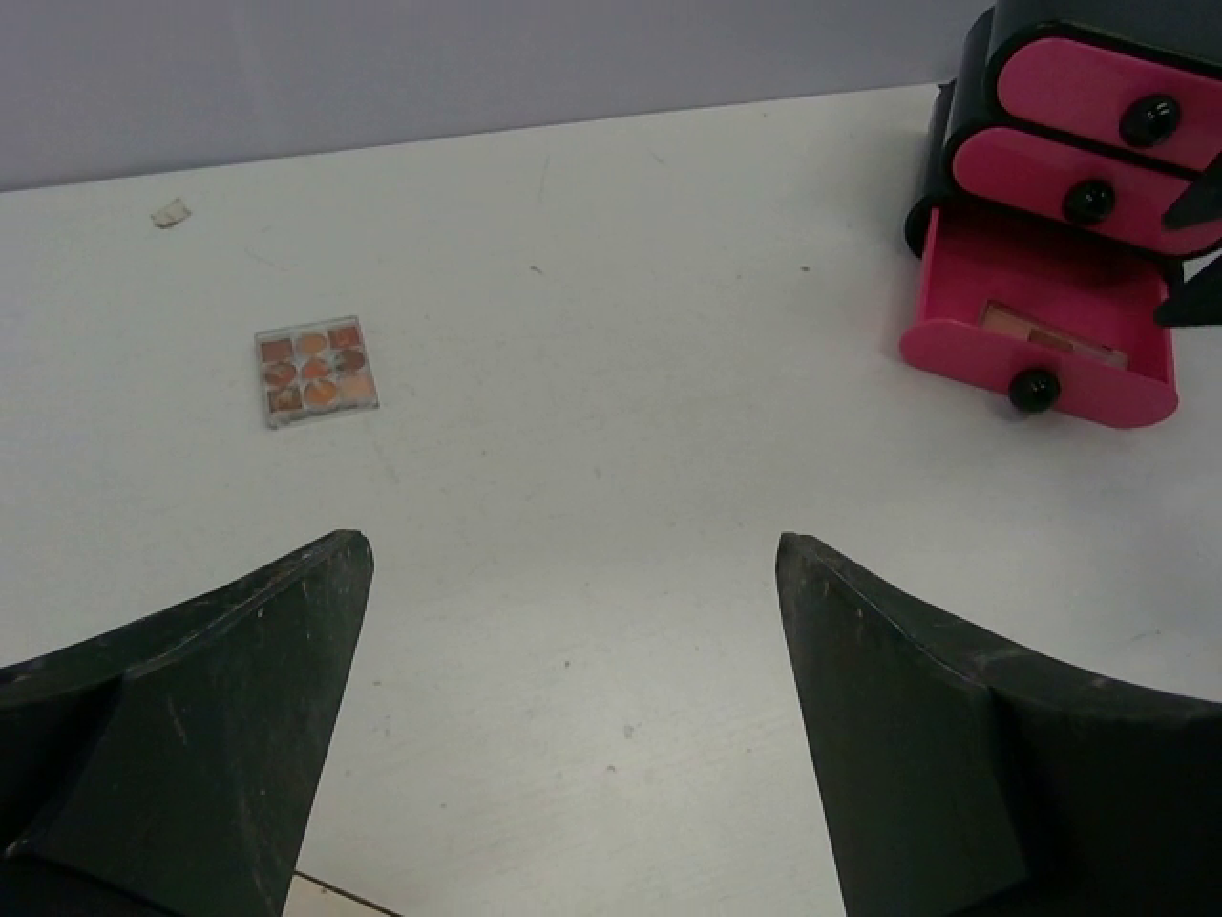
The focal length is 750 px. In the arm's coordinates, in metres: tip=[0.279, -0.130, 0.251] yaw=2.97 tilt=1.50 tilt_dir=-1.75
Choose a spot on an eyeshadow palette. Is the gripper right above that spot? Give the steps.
Eyeshadow palette: pixel (316, 373)
Spot straight below the gripper: (517, 798)
Gap right in the image ≈ -0.142 m
Gap up in the image ≈ 0.242 m
Image right, in the arm's axes = (cos(yaw), sin(yaw)) = (cos(2.97), sin(2.97)) = (-0.985, 0.171)
Image up, in the arm's axes = (-sin(yaw), cos(yaw)) = (-0.171, -0.985)
Move = gap right * image right + gap up * image up = -0.142 * (-0.985, 0.171) + 0.242 * (-0.171, -0.985) = (0.098, -0.263) m
Goal = tip + move = (0.279, -0.130) + (0.098, -0.263) = (0.377, -0.393) m
Distance to move = sqrt(0.098^2 + (-0.263)^2) = 0.281 m
Lined up (within 0.02 m)? 0.281 >= 0.02, so no
